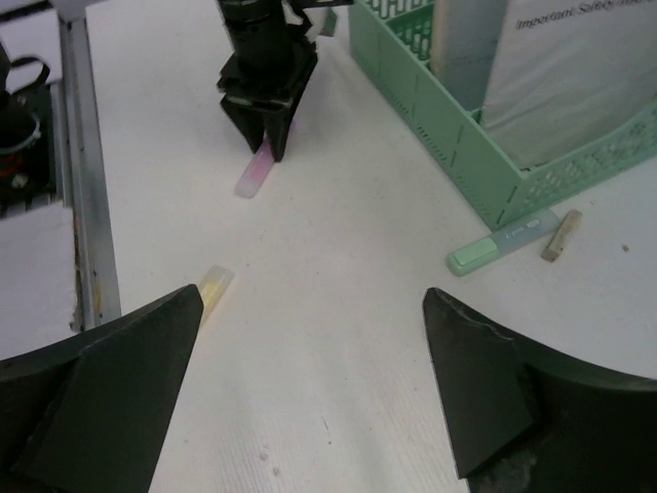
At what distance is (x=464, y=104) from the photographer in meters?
0.441

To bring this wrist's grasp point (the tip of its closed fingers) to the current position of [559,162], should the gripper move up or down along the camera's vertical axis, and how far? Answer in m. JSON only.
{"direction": "up", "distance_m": 0.092}

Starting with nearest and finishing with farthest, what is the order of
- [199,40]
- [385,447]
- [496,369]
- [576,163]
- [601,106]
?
[496,369] < [385,447] < [576,163] < [601,106] < [199,40]

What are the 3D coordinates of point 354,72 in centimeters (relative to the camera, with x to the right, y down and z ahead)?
(3.4, -23.9, 53.2)

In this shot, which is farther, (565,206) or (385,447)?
(565,206)

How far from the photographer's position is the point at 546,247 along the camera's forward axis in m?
0.384

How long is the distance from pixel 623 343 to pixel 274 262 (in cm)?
32.3

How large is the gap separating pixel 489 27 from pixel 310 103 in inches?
8.75

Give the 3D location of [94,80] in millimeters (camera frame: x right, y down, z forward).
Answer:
(-339, -249, 575)

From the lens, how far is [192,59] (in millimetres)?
577

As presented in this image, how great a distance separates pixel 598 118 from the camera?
0.392 meters

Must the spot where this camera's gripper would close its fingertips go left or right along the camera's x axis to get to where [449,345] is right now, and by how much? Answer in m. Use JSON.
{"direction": "right", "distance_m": 0.042}

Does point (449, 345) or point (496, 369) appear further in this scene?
point (449, 345)

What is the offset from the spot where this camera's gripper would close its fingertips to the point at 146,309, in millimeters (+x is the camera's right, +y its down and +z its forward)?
(-47, 0, -32)

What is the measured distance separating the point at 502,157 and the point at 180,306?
30.2 centimetres

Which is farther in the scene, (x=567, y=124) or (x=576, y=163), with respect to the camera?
(x=567, y=124)

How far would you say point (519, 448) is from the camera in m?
0.076

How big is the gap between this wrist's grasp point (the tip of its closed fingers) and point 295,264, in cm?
25.8

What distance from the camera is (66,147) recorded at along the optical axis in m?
0.521

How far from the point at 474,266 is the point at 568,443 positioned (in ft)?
1.088

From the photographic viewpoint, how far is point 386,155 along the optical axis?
0.461 metres

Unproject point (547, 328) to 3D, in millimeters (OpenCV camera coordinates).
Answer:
(194, 67, 354)

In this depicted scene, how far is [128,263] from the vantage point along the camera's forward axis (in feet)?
1.392

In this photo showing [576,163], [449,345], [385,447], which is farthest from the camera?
[576,163]

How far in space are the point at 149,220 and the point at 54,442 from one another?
0.413 metres

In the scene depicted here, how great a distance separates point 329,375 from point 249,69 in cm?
30.0

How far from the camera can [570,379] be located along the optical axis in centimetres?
6.7
